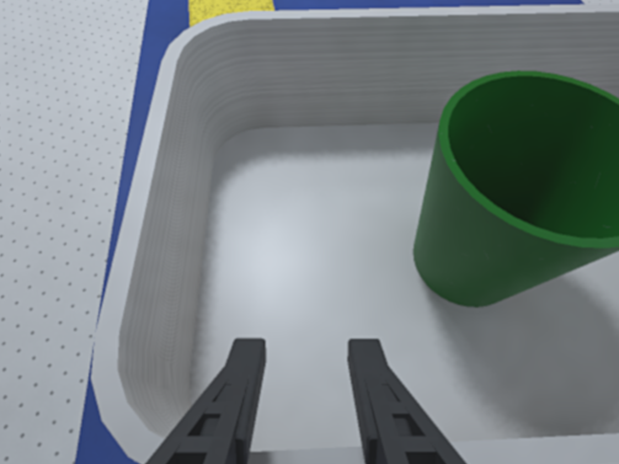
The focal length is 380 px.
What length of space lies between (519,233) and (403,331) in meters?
0.084

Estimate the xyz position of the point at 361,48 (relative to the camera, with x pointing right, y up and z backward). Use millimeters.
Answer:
(27, 95, -195)

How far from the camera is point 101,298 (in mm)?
187

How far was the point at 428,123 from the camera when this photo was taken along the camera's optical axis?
0.797ft

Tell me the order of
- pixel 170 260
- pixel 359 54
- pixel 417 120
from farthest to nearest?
pixel 417 120 → pixel 359 54 → pixel 170 260

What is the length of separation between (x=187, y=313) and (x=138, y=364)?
2.08 inches

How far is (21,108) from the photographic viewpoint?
0.254 m

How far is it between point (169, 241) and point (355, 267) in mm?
91

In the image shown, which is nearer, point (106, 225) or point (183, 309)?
point (183, 309)

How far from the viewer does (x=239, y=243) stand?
0.199m

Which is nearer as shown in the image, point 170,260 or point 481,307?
point 170,260

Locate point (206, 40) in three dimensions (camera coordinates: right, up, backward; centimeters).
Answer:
(-4.9, 9.1, -17.9)

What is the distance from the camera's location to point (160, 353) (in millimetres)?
134

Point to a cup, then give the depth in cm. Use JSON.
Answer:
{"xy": [529, 172], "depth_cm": 16.8}

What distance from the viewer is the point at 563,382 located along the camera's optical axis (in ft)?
0.540

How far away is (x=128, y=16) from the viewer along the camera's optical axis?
30.8cm

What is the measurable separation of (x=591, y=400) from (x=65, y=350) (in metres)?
0.235

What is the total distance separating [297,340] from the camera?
174mm

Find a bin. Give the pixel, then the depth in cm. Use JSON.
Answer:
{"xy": [326, 234], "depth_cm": 20.2}
